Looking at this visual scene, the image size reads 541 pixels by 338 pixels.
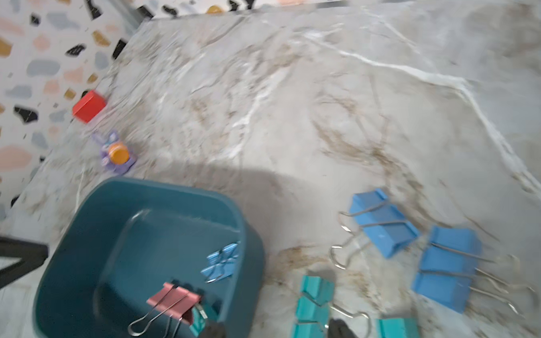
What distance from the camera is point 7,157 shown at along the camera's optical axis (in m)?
0.590

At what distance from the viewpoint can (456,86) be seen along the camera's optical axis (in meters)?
0.259

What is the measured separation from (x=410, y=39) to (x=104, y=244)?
434 millimetres

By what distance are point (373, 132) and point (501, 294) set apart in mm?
160

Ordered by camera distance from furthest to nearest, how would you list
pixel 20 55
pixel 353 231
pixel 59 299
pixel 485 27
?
pixel 20 55 → pixel 59 299 → pixel 485 27 → pixel 353 231

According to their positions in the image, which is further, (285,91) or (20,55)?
(20,55)

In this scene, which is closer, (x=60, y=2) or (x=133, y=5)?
(x=60, y=2)

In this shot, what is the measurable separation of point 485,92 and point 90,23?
30.79 inches

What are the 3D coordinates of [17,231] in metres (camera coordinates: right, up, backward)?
(-0.464, -0.109, -0.502)

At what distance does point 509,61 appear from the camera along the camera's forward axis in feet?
0.813

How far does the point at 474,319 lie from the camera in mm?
180

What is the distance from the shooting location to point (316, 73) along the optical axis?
0.349 m

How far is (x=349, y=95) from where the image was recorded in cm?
31.0

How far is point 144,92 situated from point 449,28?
48.9 centimetres

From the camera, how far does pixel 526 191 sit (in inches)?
7.82

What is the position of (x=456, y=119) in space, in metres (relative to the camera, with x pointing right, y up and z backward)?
(0.171, 0.042, -0.245)

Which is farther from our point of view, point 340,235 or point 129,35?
point 129,35

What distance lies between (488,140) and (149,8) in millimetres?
737

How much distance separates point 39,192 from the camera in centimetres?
52.9

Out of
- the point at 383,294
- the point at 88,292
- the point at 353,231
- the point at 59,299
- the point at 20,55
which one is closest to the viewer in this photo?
the point at 383,294

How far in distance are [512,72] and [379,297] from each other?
0.730ft

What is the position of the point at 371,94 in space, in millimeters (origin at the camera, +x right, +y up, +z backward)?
(112, 76, -297)

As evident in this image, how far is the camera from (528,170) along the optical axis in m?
0.204
